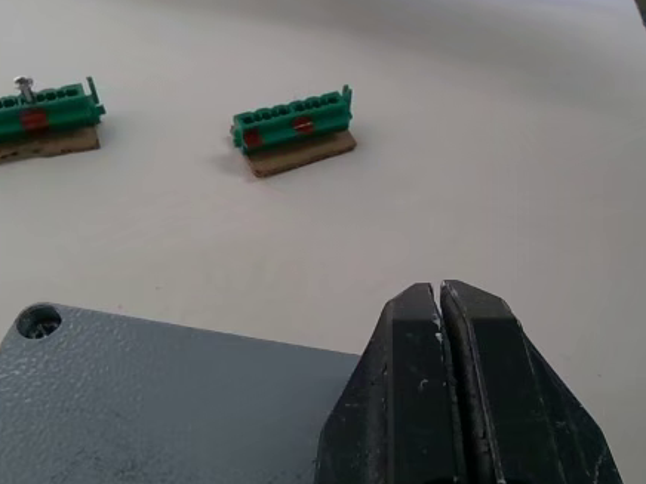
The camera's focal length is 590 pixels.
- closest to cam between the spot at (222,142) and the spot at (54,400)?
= spot at (54,400)
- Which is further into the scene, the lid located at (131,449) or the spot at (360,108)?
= spot at (360,108)
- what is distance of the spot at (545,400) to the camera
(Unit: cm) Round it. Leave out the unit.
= 6
